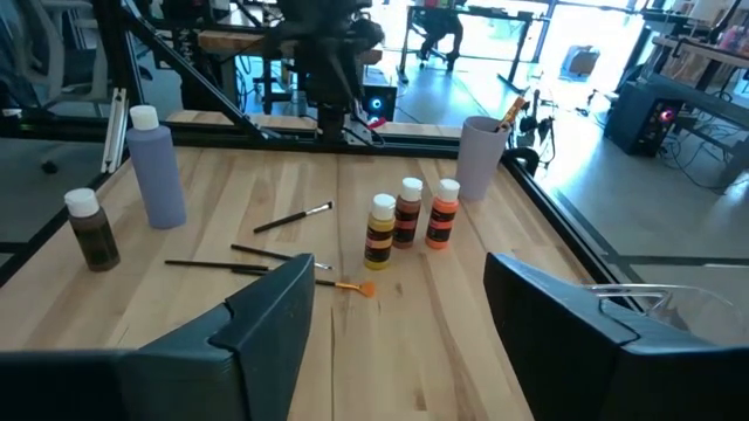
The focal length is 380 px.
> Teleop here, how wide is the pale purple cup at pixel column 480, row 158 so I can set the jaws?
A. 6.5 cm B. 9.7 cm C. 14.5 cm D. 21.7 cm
A.
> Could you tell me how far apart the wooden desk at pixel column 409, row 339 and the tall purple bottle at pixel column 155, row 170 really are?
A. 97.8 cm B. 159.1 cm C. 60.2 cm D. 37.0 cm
D.
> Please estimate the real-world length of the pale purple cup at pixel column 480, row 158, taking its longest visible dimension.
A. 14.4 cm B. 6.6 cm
A.
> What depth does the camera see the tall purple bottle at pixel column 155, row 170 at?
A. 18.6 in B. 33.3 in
A.
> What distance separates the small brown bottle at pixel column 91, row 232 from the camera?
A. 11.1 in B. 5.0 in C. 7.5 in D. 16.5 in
D.
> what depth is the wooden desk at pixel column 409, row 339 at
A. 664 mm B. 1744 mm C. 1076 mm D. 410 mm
D.
